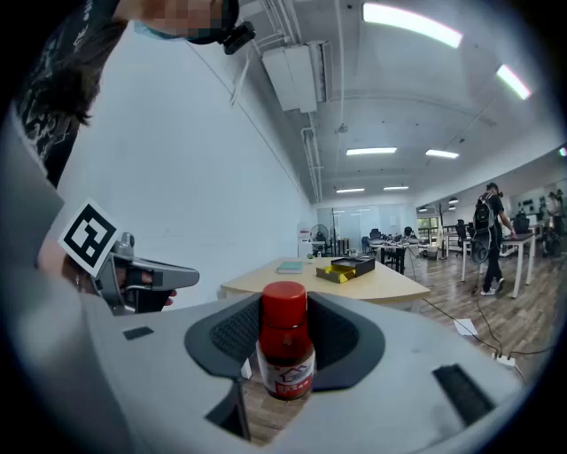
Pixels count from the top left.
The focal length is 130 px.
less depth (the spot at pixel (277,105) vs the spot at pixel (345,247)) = the spot at pixel (277,105)
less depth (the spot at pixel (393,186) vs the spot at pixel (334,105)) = the spot at pixel (334,105)
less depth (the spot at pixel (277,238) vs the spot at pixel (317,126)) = the spot at pixel (277,238)
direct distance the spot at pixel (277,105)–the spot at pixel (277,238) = 267 centimeters
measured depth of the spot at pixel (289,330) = 8 centimeters
